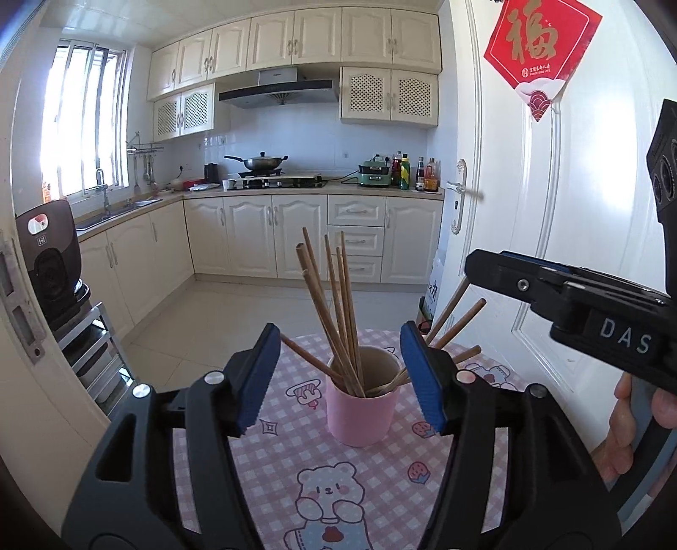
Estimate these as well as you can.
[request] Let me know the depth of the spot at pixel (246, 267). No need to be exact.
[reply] Approximately 2.05 m
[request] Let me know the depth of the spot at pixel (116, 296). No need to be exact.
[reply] Approximately 1.14 m
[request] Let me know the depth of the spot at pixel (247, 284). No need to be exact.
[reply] Approximately 2.09 m
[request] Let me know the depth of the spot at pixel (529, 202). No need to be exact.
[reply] Approximately 0.46 m
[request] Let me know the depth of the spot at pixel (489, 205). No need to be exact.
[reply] Approximately 0.64 m
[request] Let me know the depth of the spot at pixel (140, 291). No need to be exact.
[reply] Approximately 1.38 m
